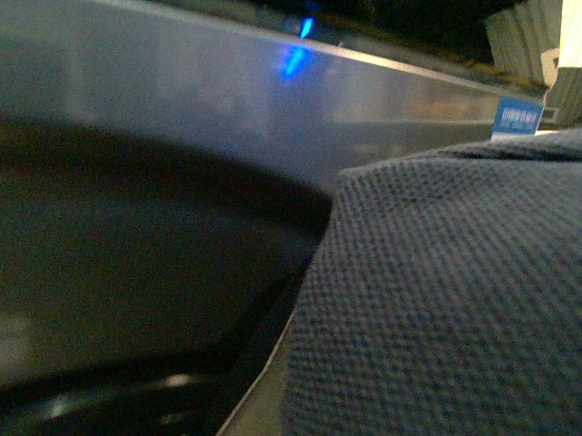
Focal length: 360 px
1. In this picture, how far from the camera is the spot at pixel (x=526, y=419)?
62 mm.
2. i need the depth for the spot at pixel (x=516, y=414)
63 mm.
